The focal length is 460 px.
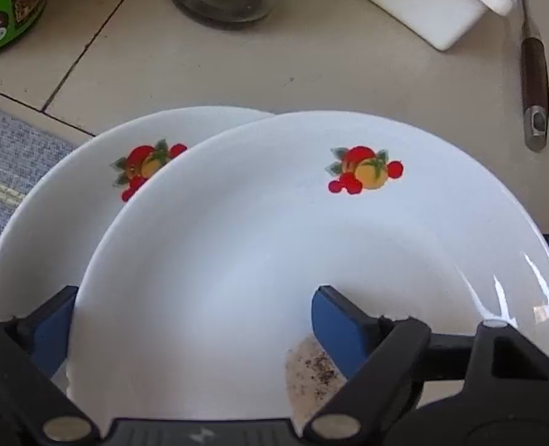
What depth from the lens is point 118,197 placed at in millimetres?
157

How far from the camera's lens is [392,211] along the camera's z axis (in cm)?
17.9

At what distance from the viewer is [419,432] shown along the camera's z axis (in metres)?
0.062

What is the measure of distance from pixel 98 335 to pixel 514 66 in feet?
1.261

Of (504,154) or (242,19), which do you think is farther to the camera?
(504,154)

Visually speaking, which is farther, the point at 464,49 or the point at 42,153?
the point at 464,49

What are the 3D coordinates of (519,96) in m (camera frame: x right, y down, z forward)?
(0.208, -0.099, 0.331)

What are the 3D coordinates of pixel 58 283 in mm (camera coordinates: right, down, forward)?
(-70, 21, 137)

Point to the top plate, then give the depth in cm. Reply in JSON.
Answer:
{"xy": [330, 259], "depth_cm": 17.3}

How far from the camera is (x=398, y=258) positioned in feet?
0.585

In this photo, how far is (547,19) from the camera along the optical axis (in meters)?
0.434

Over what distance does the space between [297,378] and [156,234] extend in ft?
0.229

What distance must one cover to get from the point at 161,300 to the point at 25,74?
5.09 inches

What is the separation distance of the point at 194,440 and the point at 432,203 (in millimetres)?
144

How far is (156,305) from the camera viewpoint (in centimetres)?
14.4

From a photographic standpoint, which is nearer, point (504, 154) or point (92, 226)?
point (92, 226)

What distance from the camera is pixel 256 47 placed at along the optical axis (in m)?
0.238

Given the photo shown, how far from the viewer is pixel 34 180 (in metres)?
0.169
